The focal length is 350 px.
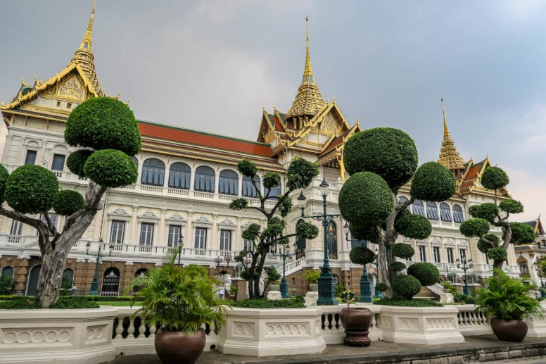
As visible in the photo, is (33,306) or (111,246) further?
(111,246)

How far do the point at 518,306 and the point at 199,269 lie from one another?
8.00m

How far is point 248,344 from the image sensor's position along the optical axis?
7.09 m

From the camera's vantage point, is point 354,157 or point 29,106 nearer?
point 354,157

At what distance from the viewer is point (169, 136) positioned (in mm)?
32656

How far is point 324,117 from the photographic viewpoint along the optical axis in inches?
1426

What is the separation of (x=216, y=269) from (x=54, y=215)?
1193 cm

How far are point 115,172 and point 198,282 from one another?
3297 mm

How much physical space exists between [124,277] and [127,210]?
503 centimetres

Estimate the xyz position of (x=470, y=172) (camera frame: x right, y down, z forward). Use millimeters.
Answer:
(24855, -1152, 44562)

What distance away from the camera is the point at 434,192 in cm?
1076

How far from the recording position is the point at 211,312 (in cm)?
615

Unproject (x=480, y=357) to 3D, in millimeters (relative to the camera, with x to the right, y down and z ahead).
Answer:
(4694, 3969, 8016)

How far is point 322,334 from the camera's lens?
8.45 m

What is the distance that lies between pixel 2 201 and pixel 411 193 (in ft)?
36.5

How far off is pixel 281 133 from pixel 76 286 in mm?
22311

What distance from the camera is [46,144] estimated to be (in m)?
25.7

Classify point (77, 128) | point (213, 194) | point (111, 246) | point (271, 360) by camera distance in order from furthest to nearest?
point (213, 194) > point (111, 246) > point (77, 128) > point (271, 360)

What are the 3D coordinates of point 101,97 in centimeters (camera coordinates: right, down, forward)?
(-433, -213, 895)

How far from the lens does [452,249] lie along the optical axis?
3812 cm

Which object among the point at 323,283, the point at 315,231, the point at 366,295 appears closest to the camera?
the point at 315,231

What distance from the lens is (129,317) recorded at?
7.10m

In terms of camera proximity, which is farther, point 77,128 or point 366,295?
point 366,295
